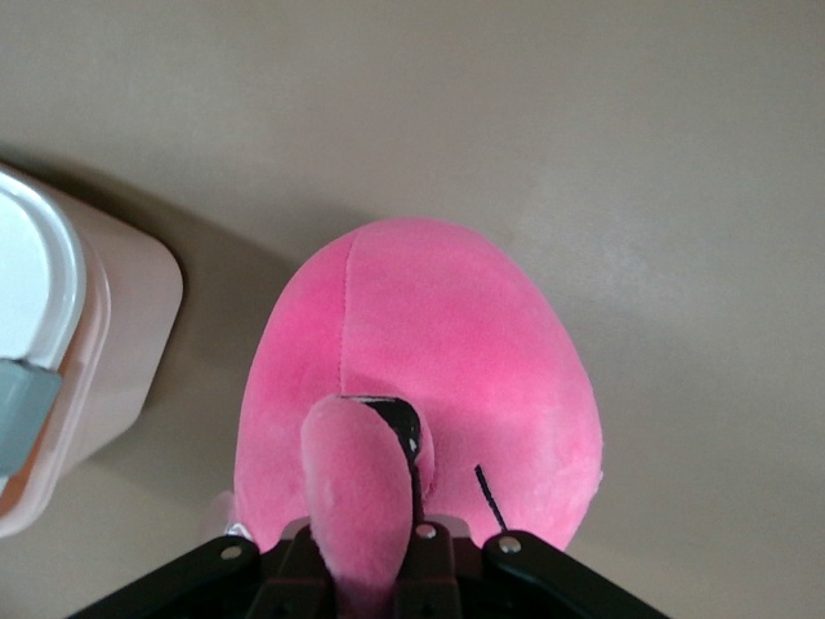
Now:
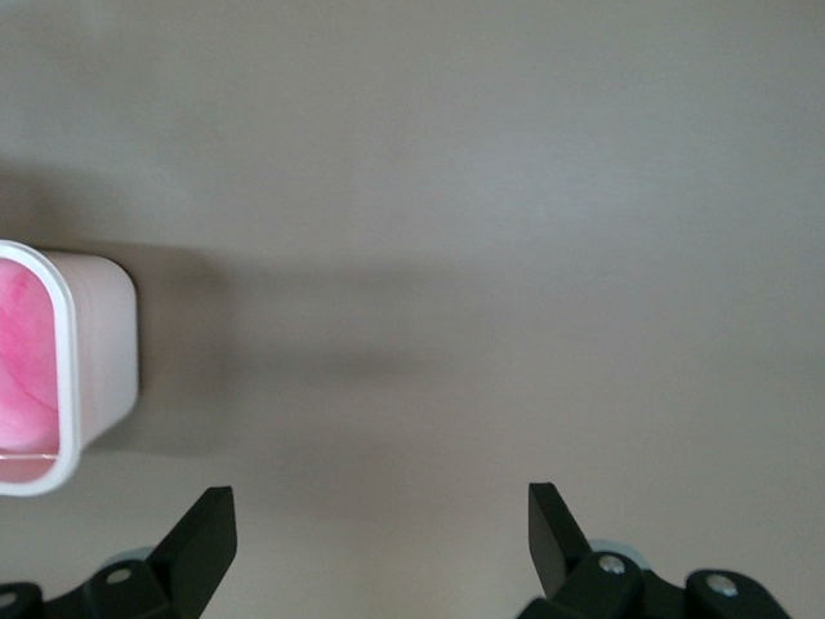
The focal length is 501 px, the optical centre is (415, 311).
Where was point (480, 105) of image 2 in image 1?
[692, 236]
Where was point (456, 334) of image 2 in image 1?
hidden
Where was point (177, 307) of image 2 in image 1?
[225, 330]
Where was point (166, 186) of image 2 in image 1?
[268, 184]
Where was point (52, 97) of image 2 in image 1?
[168, 25]
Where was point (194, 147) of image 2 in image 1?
[320, 151]
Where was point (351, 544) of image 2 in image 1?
out of view
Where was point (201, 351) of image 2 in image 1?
[235, 392]
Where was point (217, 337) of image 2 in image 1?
hidden
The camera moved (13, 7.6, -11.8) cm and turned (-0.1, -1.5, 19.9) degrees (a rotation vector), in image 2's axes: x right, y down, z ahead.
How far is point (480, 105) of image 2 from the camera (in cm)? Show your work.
Same point in image 1: (692, 236)
Lens distortion: small
With the camera's turn undone = (692, 236) rotated by (0.1, 1.5, -19.9) degrees = (666, 141)
Shift in x = 666 - 480 = 186 px
Pixels from centre = 666 - 415 = 251 px
Depth = (focal length * move right - pixels from centre * move ahead) / shift = (501 * 13 - 251 * (-11.8)) / 186 = (6513 - (-2961.8)) / 186 = 9474.8 / 186 = 50.9 cm
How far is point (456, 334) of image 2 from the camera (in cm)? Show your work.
Same point in image 1: hidden, so can't triangulate
Depth by eye ~ 54.9 cm
